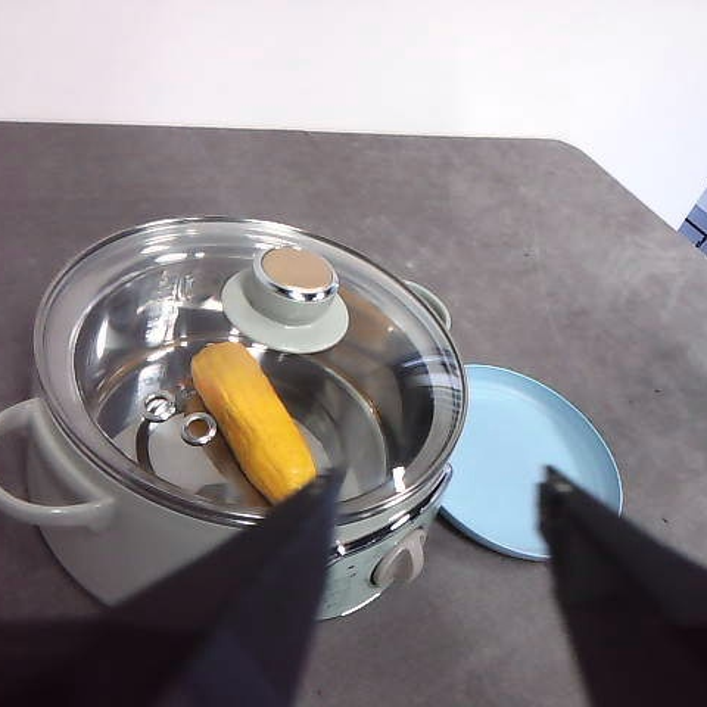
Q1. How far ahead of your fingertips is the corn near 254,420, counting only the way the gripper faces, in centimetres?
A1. 26.1 cm.

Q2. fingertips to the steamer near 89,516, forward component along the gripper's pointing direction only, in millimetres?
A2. 145 mm.

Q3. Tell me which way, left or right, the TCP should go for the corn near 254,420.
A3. Left.

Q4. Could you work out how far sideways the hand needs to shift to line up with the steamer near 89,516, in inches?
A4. 6.2 in left.

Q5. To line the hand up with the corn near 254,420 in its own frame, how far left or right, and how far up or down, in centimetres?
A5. 11.5 cm left; 11.3 cm down.

